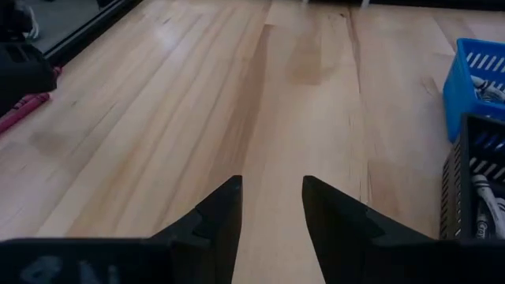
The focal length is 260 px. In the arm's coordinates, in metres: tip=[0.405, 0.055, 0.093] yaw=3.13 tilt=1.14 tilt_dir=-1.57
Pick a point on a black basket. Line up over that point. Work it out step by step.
Black basket: pixel (476, 158)
Where the gripper would land: (271, 268)
Gap right in the picture ≈ 0.171 m
Gap up in the picture ≈ 0.076 m
Picture right, in the arm's axes = (cos(yaw), sin(yaw)) = (cos(3.13), sin(3.13)) = (-1.000, 0.012)
Picture up, in the arm's axes = (-sin(yaw), cos(yaw)) = (-0.012, -1.000)
Move = gap right × picture right + gap up × picture up = 0.171 × (-1.000, 0.012) + 0.076 × (-0.012, -1.000) = (-0.172, -0.074) m
Goal = tip + move = (0.405, 0.055) + (-0.172, -0.074) = (0.233, -0.019) m
Length of the move = √((-0.172)² + (-0.074)²) = 0.187 m
Lined up before moving (within 0.02 m)? 0.187 ≥ 0.02, so no
